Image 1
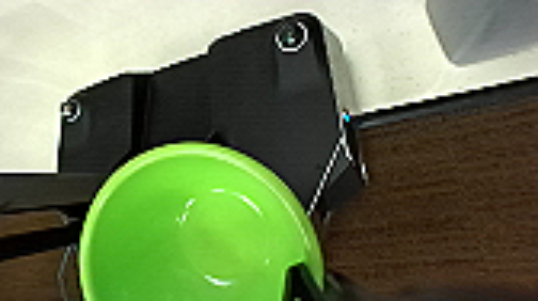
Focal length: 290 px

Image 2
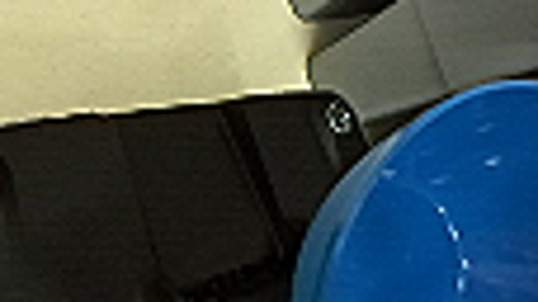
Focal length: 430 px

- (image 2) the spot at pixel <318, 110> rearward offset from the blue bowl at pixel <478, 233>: 19.5 in
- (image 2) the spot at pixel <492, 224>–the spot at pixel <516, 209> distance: 0.4 in
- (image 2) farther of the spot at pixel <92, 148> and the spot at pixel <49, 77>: The spot at pixel <49, 77>
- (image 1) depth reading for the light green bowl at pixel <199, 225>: 6.9 in
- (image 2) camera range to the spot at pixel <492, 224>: 7.9 in
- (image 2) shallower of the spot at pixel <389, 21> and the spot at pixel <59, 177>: The spot at pixel <59, 177>
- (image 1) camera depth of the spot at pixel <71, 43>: 42.7 in
